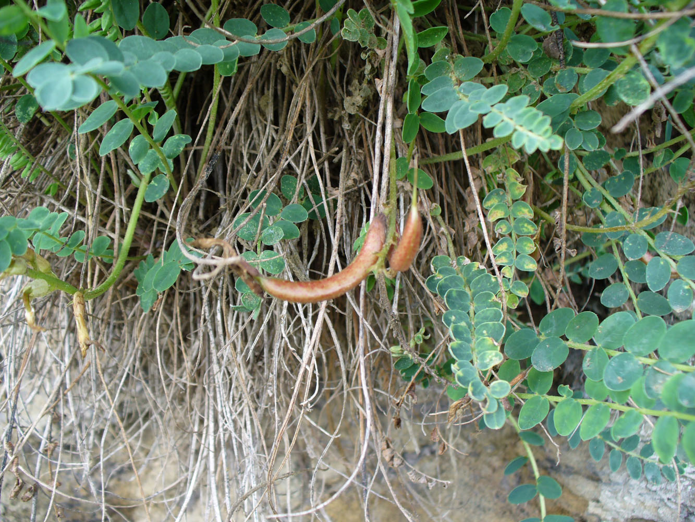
1. distance camera the green leaf @ (665, 438)
(in inches)
5.5 inches
2. Which sits closer to the camera, point (469, 94) or point (417, 180), in this frame?
point (469, 94)
3. Which has the larger depth value, the pair of seed pods or point (115, 0)?
point (115, 0)
4. distance camera point (255, 101)
(in inches)
8.5 inches
5. Checking: how far is point (469, 94) from the green leaf @ (665, 438)? (in inches)
3.9 inches
6. Any idea how far the pair of seed pods @ (349, 271) is from point (417, 180)? (in inches)
2.2 inches
